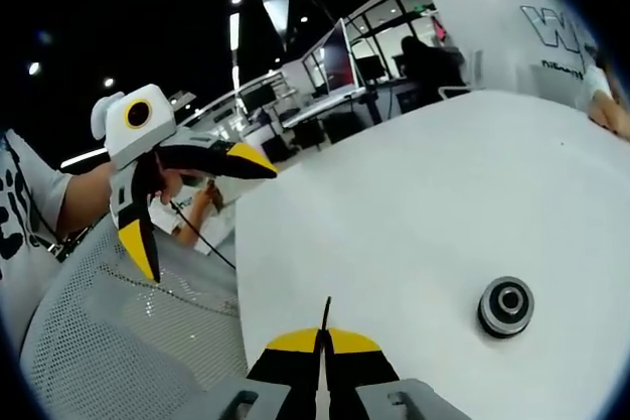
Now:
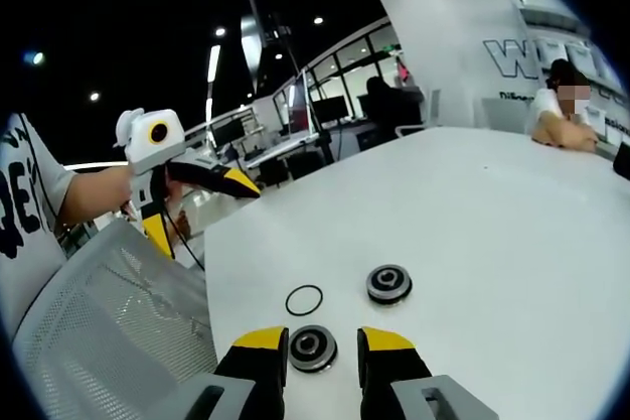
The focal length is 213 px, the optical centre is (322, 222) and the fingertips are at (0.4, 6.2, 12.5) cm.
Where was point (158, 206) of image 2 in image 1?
[138, 209]
